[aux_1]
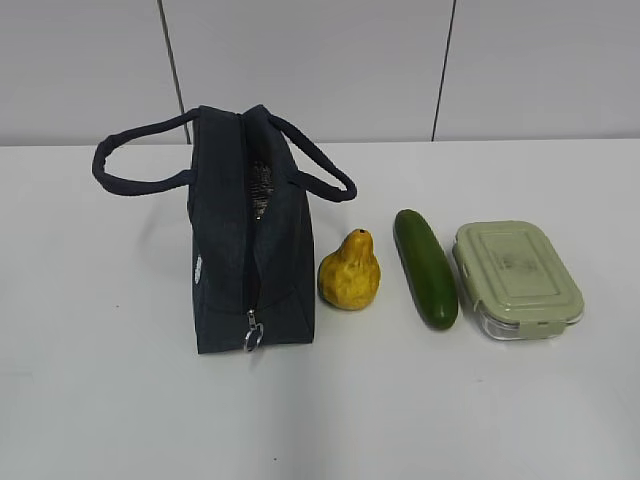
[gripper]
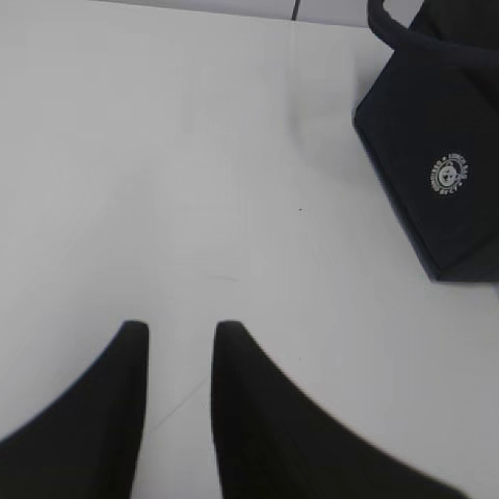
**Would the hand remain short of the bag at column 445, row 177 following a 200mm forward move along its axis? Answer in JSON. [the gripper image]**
{"value": true}

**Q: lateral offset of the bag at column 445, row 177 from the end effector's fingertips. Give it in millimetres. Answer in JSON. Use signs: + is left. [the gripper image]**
{"left_mm": -211}

